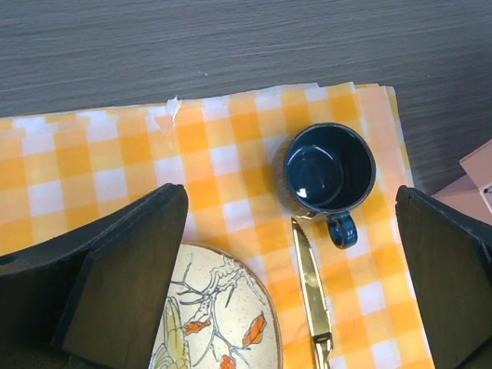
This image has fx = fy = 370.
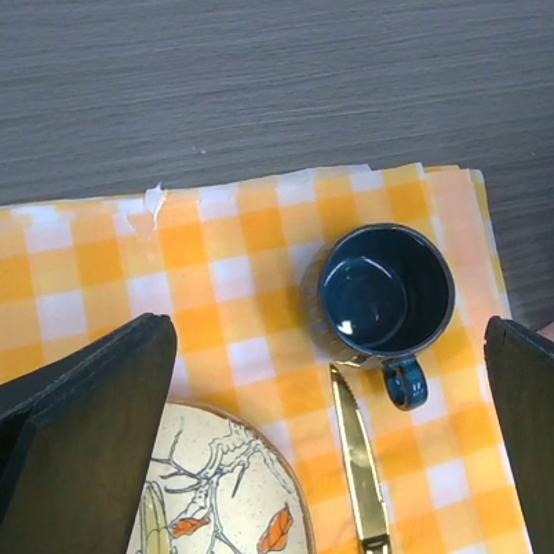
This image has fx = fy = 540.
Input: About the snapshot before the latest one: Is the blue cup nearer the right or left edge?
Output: right
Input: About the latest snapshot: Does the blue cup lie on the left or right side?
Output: right
